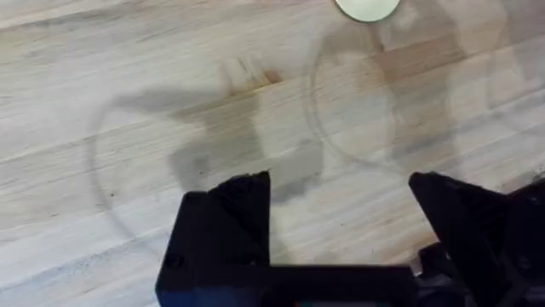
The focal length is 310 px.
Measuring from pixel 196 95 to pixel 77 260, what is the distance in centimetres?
25.1

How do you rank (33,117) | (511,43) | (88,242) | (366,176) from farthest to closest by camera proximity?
(511,43)
(366,176)
(88,242)
(33,117)

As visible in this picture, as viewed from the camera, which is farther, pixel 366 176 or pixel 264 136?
pixel 366 176

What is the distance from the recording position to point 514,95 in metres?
0.519

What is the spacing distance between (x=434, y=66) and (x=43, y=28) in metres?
0.524

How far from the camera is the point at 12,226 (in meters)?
0.362

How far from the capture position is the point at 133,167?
0.388 m

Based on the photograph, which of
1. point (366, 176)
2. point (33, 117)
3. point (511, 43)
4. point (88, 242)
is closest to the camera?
point (33, 117)

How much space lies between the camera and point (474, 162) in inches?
20.19

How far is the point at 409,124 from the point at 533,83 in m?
0.250

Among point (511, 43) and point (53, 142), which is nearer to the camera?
point (53, 142)

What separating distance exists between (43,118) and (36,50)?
75 millimetres

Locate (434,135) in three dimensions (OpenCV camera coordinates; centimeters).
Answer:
(26.0, -3.4, 48.9)

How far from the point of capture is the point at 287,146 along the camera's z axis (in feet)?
1.420

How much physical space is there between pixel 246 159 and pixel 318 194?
0.391 ft

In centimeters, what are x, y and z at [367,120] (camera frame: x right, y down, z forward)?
(14.4, -5.3, 45.9)

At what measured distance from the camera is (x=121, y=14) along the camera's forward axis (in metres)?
0.367

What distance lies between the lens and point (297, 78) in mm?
427

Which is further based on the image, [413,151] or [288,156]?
[413,151]

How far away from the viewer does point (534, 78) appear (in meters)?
0.525

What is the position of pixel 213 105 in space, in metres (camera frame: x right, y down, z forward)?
(-0.074, -0.067, 0.403)

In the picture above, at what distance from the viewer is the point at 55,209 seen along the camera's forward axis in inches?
14.61

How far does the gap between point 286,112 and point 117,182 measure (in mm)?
236
